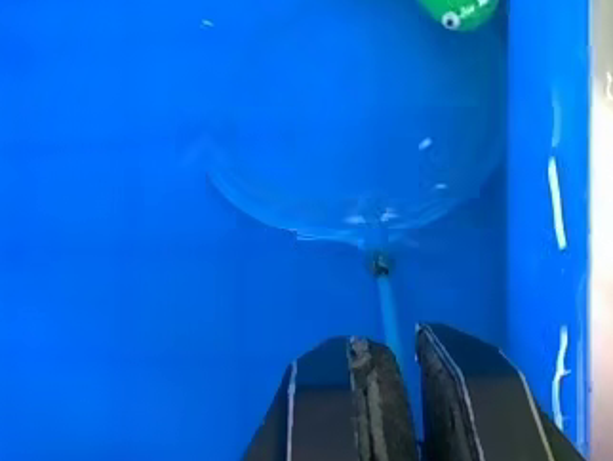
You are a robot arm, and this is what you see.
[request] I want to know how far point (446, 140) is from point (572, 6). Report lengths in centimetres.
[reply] approx 6.9 centimetres
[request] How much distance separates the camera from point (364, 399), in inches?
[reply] Roughly 2.8 inches.
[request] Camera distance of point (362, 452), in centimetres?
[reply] That's 6.4 centimetres.
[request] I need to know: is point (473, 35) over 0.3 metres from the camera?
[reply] No
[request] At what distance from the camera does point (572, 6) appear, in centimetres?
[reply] That's 9.5 centimetres.
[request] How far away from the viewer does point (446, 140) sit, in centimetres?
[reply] About 16.3 centimetres.
